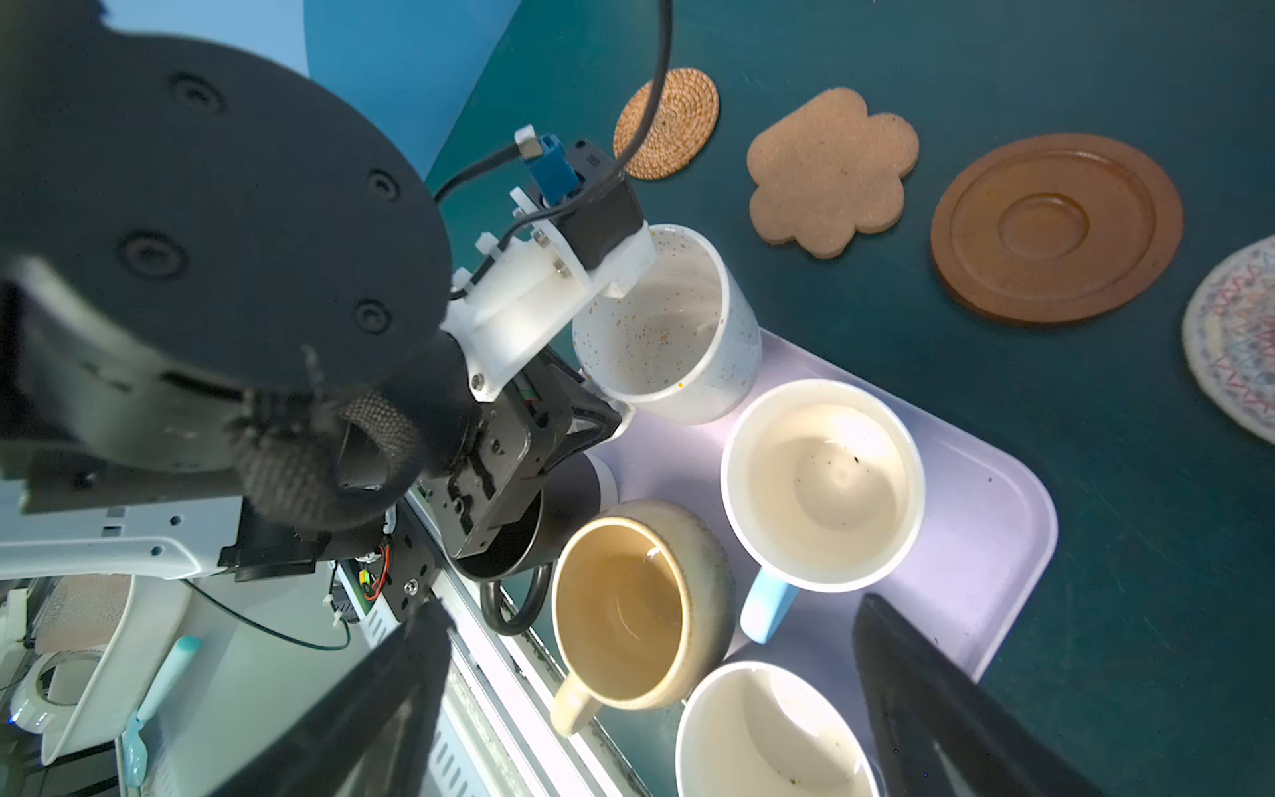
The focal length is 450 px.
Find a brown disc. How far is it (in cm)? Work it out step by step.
Pixel: (1056, 234)
Edges: (1038, 137), (1075, 320)
Size in pixels = sqrt((1075 - 1038)^2 + (320 - 137)^2) = 187 px
True size: about 10.9 cm
Distance from the camera = focal length * true size / size in pixels = 450 * 10.9 / 187 = 26.2 cm
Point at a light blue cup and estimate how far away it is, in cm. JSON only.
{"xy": [821, 457], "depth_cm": 28.2}
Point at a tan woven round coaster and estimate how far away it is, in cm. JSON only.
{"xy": [684, 125], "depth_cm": 40.4}
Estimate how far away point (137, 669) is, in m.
0.57
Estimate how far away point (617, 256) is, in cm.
16.6
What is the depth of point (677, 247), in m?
0.24
